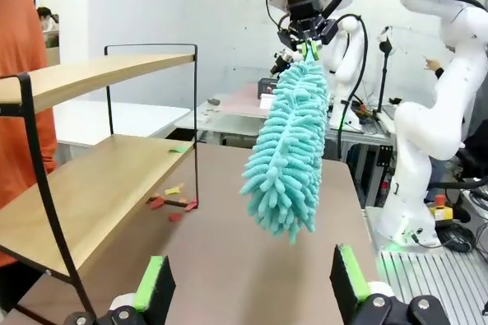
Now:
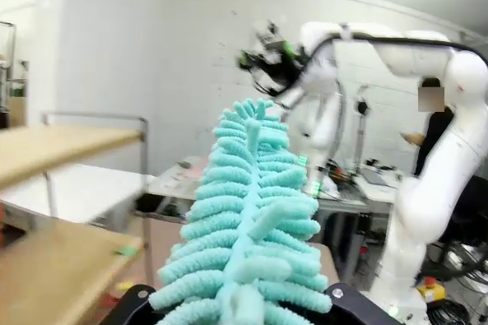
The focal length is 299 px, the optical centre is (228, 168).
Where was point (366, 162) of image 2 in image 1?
[389, 100]
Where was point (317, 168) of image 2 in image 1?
[341, 101]
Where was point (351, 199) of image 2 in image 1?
[373, 132]
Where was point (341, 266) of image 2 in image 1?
[364, 198]
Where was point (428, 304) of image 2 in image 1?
[437, 221]
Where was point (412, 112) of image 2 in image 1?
[433, 54]
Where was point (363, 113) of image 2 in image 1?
[386, 52]
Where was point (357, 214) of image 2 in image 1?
[377, 146]
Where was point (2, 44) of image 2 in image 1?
hidden
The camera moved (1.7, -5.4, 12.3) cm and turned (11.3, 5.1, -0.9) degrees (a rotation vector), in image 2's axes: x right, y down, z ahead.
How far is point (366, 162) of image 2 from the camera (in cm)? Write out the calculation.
In image 1: (389, 100)
Lens distortion: too large to triangulate
Estimated depth ≈ 240.2 cm
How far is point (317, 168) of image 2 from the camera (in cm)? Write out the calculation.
In image 1: (341, 101)
Lens distortion: too large to triangulate
Estimated depth ≈ 170.9 cm
